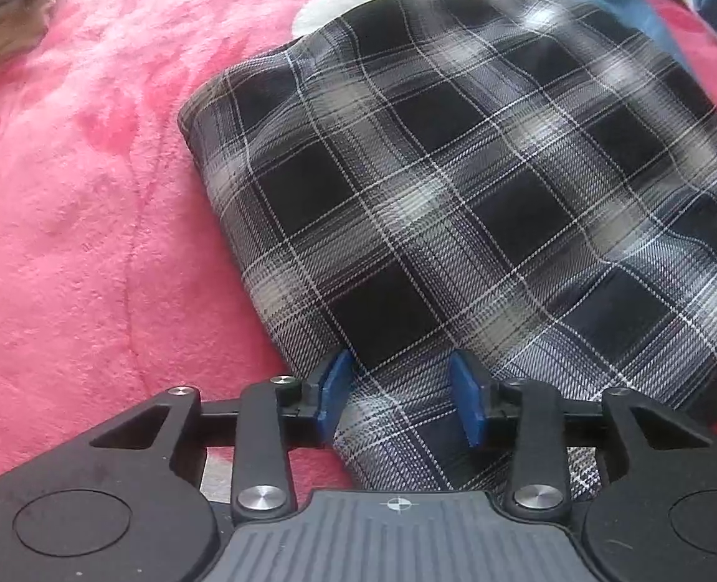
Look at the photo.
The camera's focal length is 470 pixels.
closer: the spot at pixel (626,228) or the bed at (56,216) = The spot at pixel (626,228).
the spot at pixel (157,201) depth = 0.212 metres.
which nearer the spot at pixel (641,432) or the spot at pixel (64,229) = The spot at pixel (641,432).
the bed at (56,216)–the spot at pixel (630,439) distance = 0.263 metres.
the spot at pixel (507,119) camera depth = 0.171 metres.
